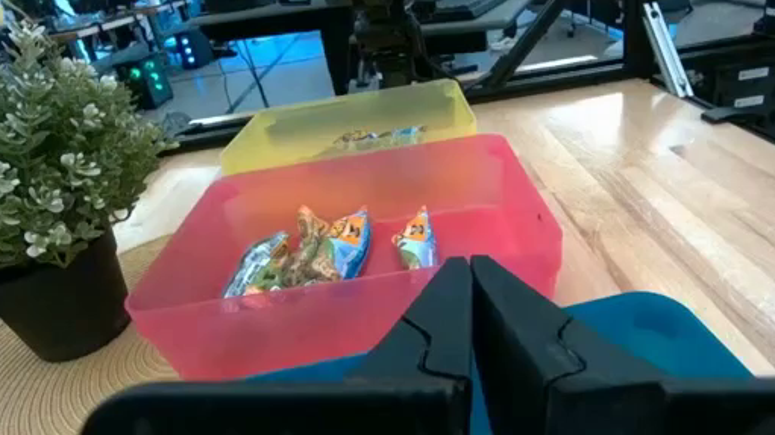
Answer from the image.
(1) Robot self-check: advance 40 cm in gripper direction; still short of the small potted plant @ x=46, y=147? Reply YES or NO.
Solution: NO.
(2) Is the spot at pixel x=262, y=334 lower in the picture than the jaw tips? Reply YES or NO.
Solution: YES.
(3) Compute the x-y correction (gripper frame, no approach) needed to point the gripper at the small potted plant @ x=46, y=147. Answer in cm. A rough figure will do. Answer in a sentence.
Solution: Shift 23 cm left and 2 cm down.
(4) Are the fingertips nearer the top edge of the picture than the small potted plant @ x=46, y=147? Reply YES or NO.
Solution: NO.
